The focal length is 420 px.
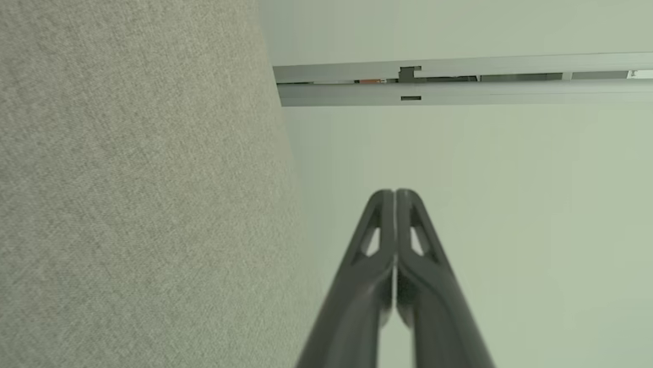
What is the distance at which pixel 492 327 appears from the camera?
39.96 inches

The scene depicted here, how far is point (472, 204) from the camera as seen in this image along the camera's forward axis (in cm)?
80.3

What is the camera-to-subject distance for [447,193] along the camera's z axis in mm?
798

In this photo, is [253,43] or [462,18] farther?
[462,18]

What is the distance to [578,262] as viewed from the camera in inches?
33.43

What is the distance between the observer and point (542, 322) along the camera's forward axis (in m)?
0.98

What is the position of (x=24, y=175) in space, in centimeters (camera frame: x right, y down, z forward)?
(-10.8, -0.3, 16.1)

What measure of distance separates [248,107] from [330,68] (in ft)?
1.27

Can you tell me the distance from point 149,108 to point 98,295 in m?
0.09

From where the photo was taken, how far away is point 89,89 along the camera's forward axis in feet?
0.61

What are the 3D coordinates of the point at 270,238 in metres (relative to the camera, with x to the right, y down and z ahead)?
(-0.046, 0.048, 0.372)

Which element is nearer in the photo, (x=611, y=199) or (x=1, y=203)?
(x=1, y=203)

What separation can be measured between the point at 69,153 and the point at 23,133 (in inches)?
0.79

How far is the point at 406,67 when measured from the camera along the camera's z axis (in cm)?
66.5

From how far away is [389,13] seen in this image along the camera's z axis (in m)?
0.62

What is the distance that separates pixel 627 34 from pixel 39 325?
2.469 ft

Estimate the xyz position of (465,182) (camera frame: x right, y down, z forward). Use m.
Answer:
(0.274, -0.004, 0.777)

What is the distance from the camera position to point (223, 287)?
288 mm

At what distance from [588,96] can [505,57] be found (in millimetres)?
163

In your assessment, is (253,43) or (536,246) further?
(536,246)

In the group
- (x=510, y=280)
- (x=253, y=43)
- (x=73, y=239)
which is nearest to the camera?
(x=73, y=239)

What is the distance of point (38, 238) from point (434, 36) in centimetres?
59.4

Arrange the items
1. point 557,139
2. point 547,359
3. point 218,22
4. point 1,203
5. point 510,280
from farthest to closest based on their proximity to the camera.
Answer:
point 547,359 → point 510,280 → point 557,139 → point 218,22 → point 1,203
